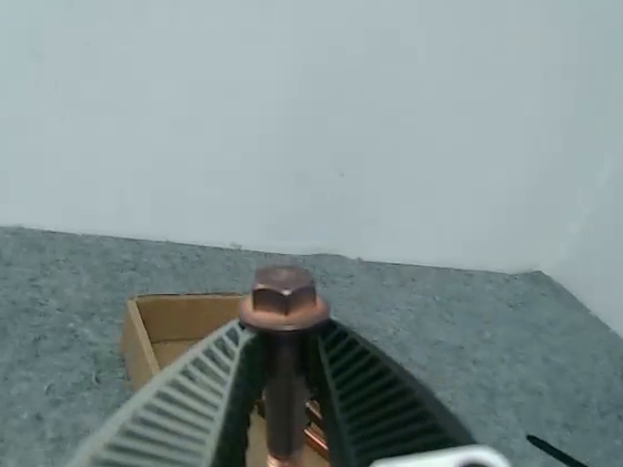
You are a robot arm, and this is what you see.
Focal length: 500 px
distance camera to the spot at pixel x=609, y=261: 72 cm
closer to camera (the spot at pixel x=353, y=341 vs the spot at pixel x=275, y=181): the spot at pixel x=353, y=341
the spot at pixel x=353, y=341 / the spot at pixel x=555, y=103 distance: 62 cm
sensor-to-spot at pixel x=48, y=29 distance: 42 cm
